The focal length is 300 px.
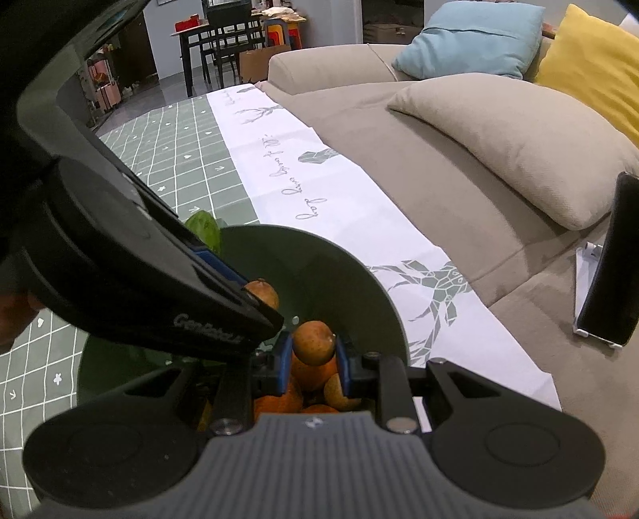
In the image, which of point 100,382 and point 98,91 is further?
point 98,91

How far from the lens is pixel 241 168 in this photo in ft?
1.408

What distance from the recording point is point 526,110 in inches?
12.92

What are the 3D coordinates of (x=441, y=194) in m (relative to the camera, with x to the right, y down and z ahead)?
(0.161, -0.096, 0.352)

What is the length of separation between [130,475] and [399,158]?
17.82 inches

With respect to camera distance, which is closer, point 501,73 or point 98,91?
point 501,73

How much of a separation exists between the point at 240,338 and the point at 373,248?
22.7 centimetres

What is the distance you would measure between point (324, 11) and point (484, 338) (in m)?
2.631

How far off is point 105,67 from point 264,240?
16.905 feet

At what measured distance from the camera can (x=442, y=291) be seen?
257 mm

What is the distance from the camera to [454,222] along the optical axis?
1.063 ft

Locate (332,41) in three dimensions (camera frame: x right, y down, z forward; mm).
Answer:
(133, -1845, 1911)

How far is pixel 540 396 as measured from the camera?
0.171 metres

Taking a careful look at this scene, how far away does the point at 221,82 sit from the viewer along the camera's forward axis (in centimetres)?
249.8

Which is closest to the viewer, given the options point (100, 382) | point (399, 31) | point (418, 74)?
point (100, 382)

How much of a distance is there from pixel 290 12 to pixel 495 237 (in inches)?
110.03

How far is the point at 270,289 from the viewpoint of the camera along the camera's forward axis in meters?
0.179

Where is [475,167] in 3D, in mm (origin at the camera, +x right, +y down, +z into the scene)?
(238, -152, 382)

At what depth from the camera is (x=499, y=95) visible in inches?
14.41

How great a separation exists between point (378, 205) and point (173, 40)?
4948 millimetres

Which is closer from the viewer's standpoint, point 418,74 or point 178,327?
point 178,327

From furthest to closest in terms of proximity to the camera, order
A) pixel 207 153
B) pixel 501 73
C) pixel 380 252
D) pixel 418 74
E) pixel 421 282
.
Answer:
pixel 418 74
pixel 501 73
pixel 207 153
pixel 380 252
pixel 421 282

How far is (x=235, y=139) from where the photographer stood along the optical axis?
508 mm
